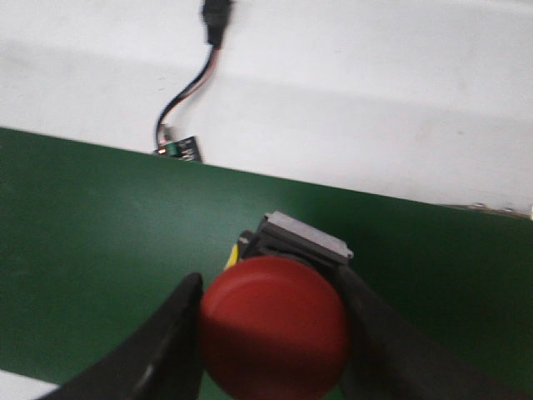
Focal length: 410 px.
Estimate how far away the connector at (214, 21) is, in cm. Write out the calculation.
Real size ≈ 1.8 cm
Edge pixels: (203, 20), (227, 24)
Size in the image = √((227 − 203)² + (24 − 20)²) = 24 px
Depth = focal length × real size / size in the image = 410 × 1.8 / 24 = 30.8 cm
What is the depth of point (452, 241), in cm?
22.1
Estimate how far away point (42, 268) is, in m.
0.253
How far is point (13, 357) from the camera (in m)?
0.253
